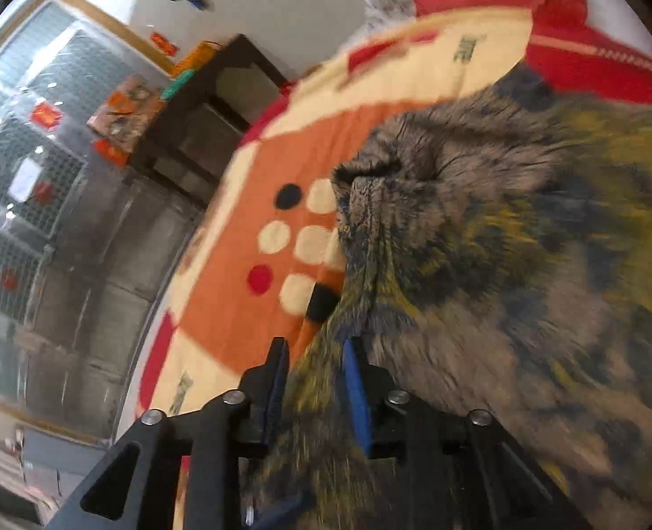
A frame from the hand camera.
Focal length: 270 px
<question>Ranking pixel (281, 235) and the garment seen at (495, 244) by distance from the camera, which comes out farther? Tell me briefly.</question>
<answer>Pixel (281, 235), I'd say.</answer>
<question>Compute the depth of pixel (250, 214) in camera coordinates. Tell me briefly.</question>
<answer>Somewhere near 26.4cm.</answer>
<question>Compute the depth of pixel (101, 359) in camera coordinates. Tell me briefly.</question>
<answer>Approximately 169.5cm.</answer>
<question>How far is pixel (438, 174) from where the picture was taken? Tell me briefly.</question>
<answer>About 14.3cm.</answer>
